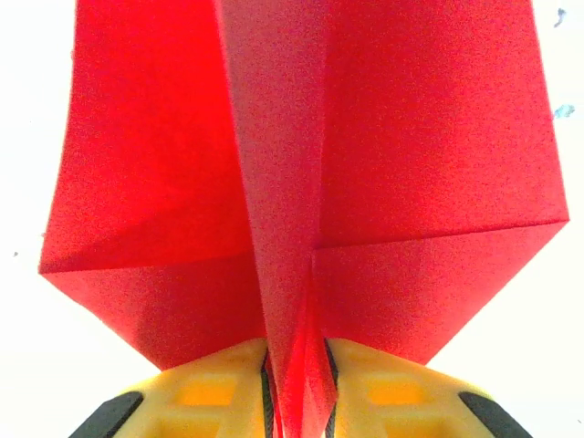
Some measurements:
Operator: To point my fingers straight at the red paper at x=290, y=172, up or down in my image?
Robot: up
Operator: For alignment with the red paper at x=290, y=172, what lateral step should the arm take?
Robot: left 0.2 cm
